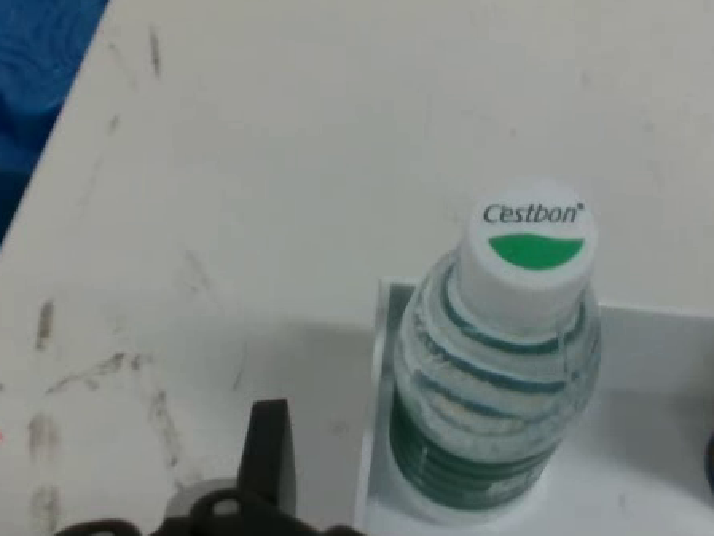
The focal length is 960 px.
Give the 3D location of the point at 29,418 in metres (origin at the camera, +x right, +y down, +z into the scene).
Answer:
(-0.134, 0.062, 0.394)

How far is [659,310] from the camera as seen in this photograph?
33.4 centimetres

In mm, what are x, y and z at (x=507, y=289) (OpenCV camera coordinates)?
(34, 5, 221)

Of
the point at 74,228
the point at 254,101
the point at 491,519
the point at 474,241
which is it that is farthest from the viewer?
the point at 254,101

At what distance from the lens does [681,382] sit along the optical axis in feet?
1.260

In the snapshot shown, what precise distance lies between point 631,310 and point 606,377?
62mm

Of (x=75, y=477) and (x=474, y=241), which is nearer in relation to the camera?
(x=474, y=241)

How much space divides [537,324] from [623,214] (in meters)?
0.231

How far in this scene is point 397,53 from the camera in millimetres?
492

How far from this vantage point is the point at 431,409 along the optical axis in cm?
27.8

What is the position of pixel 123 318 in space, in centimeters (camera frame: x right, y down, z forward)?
(-10.1, 2.2, 41.7)

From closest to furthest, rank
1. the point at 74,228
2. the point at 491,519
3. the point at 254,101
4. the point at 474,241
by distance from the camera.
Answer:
the point at 474,241, the point at 491,519, the point at 74,228, the point at 254,101

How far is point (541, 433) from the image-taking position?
10.82 inches

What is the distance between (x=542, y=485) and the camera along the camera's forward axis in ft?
1.248

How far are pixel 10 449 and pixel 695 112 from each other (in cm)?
35.0

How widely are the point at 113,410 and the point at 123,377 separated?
0.60 inches

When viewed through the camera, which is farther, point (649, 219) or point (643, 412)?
point (649, 219)

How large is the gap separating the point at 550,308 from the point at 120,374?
0.232 meters

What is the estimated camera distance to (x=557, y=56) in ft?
1.614

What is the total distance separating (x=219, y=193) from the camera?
1.472 feet

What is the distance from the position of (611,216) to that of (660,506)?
13.6cm

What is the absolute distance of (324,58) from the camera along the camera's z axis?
49.0 cm

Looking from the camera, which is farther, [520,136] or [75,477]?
[520,136]
